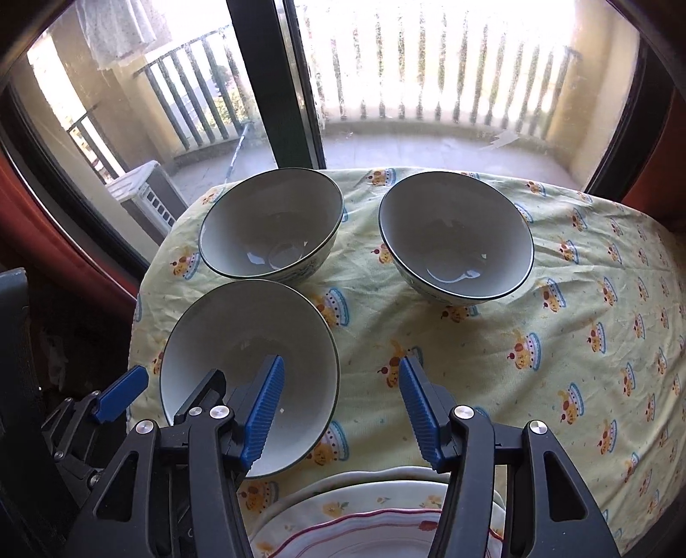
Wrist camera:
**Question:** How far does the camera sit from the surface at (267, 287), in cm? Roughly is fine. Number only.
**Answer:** 17

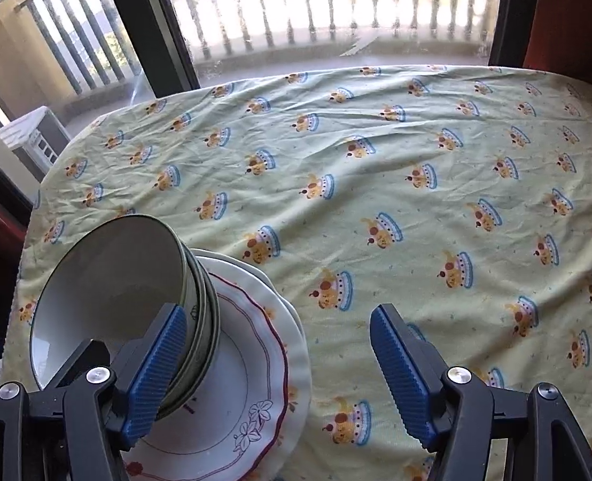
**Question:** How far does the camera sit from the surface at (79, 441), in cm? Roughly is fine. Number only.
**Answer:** 5

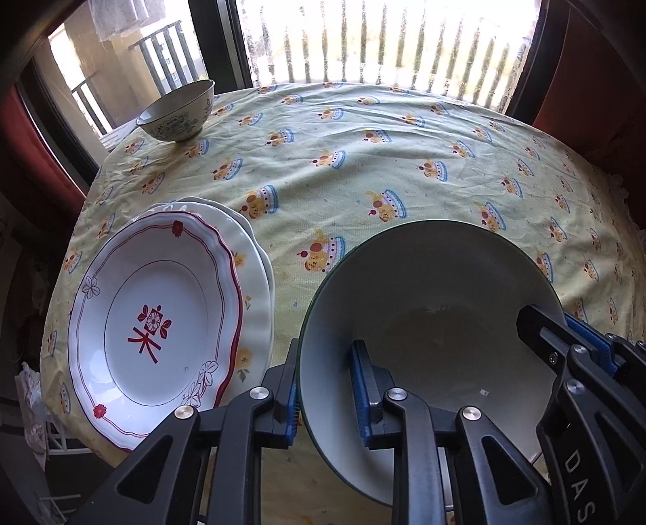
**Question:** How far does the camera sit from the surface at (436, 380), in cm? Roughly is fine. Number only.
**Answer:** 12

